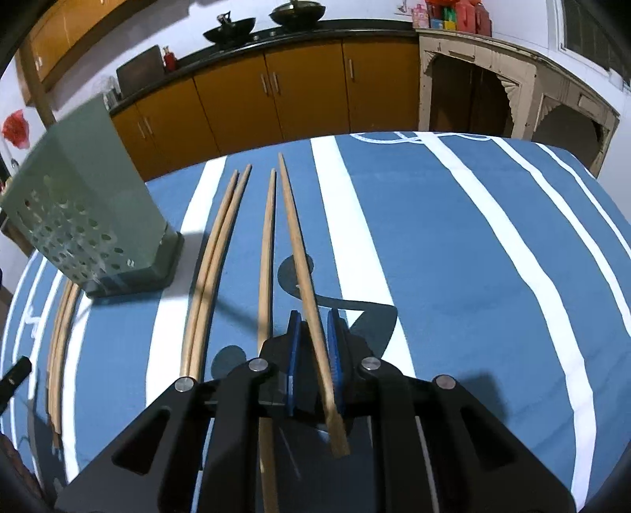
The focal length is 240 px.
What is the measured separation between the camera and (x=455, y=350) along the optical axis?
0.360ft

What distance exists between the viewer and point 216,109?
104.4cm

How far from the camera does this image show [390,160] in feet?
0.741

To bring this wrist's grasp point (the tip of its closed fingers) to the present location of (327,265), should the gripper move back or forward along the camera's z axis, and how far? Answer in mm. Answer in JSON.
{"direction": "forward", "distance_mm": 27}

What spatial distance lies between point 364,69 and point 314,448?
1374 millimetres

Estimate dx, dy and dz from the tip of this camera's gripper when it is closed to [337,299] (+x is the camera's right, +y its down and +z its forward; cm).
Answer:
(1.2, -1.1, 1.1)

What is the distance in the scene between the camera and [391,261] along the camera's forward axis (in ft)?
0.498

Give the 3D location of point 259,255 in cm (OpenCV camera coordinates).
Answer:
(-3.9, -0.1, 16.8)

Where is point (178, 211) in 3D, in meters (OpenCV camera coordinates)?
(-0.140, -0.045, 0.218)

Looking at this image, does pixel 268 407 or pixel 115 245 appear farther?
pixel 115 245

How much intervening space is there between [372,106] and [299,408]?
140.0cm

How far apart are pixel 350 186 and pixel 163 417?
0.204 metres

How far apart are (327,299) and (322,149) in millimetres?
180

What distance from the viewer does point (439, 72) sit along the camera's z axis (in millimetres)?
905

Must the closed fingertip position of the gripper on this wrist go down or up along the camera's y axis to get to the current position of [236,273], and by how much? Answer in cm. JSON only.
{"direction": "up", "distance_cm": 2.5}

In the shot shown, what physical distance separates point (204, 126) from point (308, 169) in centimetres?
123.9

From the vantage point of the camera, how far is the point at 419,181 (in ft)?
0.657

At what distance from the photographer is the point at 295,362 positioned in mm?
81

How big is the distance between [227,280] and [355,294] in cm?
8.5

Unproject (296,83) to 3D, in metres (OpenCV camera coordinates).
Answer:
(-0.097, -0.866, 1.001)

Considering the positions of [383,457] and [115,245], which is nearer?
[383,457]

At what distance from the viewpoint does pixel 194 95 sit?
951 millimetres

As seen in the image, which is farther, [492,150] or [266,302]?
[492,150]

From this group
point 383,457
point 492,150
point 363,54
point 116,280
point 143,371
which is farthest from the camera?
point 363,54

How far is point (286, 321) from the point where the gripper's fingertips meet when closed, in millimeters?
19

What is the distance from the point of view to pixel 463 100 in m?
1.054

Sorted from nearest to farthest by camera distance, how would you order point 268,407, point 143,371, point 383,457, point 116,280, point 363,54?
point 383,457 < point 268,407 < point 143,371 < point 116,280 < point 363,54
